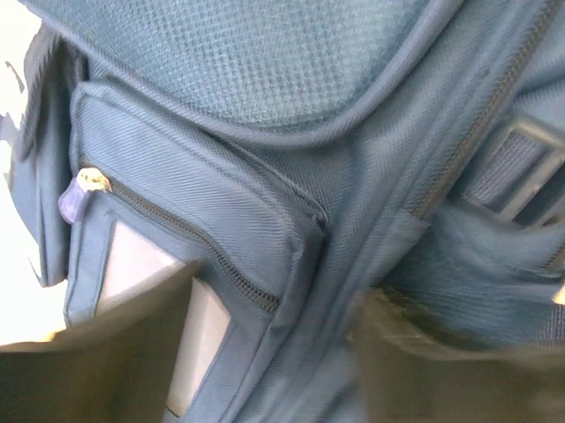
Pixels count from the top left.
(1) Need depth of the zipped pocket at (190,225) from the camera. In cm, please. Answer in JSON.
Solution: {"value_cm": 12.7}
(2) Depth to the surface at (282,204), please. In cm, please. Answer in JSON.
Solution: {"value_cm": 10.7}
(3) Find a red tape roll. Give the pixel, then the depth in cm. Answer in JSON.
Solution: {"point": null, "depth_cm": null}
